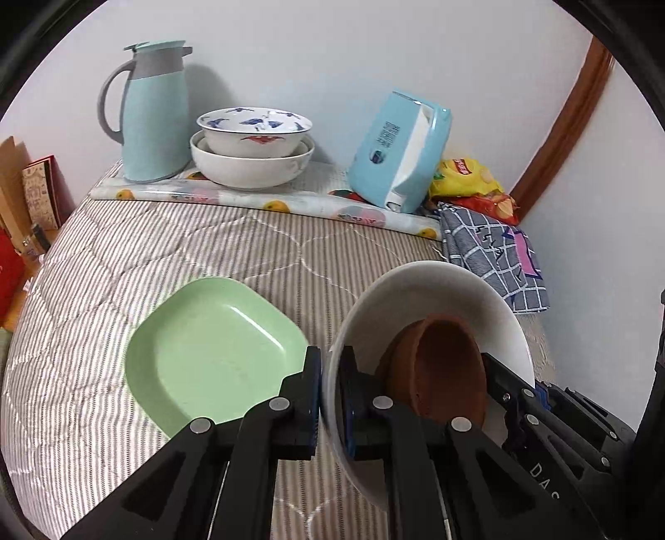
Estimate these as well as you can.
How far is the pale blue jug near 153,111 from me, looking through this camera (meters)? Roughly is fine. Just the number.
0.24
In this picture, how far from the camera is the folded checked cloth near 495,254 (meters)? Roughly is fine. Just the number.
0.38
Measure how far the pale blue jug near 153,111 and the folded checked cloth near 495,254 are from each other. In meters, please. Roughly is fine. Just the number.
0.60
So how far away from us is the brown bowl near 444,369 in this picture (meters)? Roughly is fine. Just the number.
0.13
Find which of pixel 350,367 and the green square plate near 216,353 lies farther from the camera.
green square plate near 216,353
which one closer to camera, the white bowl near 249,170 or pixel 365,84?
white bowl near 249,170
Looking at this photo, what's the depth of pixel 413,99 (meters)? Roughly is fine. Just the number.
0.28
